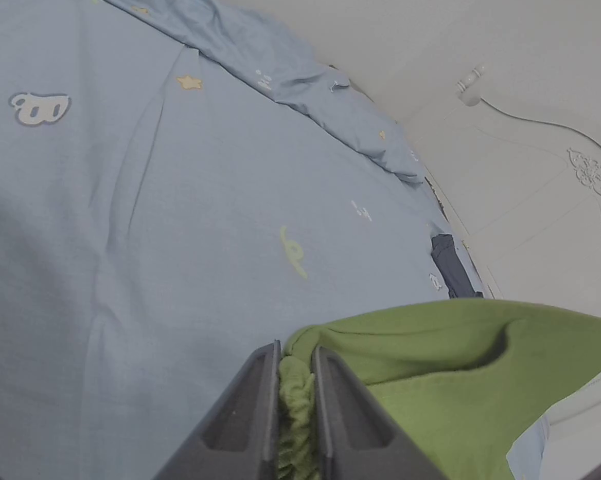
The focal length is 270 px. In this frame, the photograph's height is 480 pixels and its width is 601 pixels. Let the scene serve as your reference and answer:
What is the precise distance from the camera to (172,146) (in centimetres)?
20.4

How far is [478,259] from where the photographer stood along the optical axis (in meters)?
0.90

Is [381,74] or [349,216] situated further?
[381,74]

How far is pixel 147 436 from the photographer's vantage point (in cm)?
9.8

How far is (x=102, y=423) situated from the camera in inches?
3.45

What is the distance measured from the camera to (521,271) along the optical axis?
766 millimetres

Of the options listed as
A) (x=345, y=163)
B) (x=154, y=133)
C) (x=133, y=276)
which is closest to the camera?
(x=133, y=276)

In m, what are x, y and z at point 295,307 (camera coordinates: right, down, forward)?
(-0.004, 0.053, 0.209)

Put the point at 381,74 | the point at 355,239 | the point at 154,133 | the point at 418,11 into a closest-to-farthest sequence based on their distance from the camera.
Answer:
the point at 154,133 < the point at 355,239 < the point at 418,11 < the point at 381,74

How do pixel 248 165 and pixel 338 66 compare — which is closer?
pixel 248 165

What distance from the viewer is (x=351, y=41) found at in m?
1.25

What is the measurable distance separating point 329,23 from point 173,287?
1561mm

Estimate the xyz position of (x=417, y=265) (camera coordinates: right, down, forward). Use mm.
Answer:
(208, 49, 455)

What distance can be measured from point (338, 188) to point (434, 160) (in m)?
0.95

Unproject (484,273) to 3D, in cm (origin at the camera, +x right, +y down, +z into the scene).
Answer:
(67.4, 13.5, 86.6)

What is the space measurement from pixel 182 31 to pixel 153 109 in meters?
0.23

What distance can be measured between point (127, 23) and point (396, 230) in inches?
21.23

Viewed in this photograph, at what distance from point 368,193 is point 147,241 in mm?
405

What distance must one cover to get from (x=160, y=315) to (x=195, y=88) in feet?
0.88

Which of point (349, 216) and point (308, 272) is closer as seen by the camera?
point (308, 272)

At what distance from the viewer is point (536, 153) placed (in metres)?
0.77

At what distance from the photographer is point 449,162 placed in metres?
1.05

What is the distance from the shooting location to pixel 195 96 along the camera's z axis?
265mm
